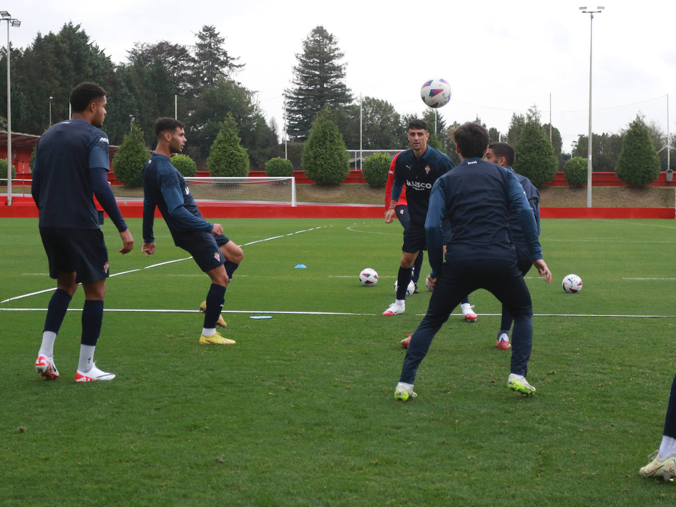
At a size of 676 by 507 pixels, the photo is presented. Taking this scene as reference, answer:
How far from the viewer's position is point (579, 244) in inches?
750

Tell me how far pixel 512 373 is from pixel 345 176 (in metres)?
50.6

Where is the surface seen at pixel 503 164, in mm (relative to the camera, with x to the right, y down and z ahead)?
(1283, -693, 5669)

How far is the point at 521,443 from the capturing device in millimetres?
3930

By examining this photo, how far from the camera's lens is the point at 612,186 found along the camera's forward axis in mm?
54225

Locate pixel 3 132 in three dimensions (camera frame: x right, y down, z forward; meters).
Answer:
(-25.17, -9.11, 55.79)

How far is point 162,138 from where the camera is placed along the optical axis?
6404 millimetres

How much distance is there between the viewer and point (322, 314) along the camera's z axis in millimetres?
8364

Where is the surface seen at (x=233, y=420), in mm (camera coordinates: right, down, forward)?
(-618, 987, 4356)

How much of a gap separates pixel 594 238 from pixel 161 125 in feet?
57.1

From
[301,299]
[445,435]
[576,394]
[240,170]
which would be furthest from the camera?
[240,170]

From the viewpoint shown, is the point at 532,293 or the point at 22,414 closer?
the point at 22,414

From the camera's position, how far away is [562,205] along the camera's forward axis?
5181cm

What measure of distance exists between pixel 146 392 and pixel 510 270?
255 centimetres

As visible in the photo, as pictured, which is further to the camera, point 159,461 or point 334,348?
point 334,348

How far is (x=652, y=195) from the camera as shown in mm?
52371

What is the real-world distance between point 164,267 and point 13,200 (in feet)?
113

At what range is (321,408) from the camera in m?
4.58

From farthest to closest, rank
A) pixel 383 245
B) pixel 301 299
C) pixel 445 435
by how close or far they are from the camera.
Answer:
pixel 383 245 → pixel 301 299 → pixel 445 435

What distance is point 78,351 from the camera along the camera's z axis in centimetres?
640

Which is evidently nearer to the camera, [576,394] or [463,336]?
[576,394]

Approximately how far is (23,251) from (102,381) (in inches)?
488

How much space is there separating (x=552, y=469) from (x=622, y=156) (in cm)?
5247
